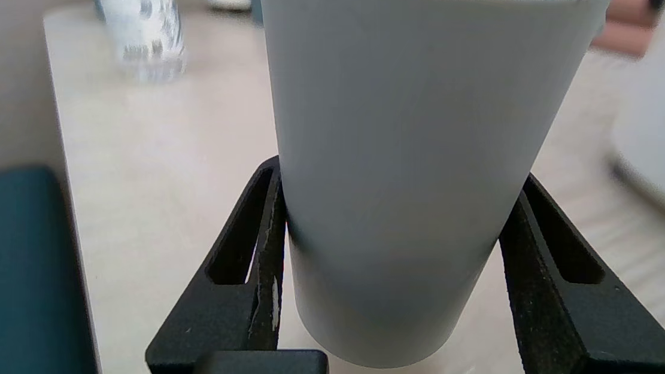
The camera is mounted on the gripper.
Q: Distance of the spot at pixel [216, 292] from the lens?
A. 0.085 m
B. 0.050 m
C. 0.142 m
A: A
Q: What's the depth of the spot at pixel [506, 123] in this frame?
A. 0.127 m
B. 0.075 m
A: B
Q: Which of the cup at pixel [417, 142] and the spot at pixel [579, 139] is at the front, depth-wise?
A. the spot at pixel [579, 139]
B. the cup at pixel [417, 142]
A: B
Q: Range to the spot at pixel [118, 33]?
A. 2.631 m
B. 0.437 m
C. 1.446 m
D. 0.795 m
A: B
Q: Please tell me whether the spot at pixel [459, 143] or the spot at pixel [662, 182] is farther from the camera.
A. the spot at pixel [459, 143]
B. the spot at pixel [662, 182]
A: B
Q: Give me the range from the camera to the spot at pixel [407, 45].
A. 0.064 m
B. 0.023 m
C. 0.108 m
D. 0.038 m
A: A
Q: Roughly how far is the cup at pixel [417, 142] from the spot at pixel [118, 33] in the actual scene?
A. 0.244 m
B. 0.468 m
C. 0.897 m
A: B
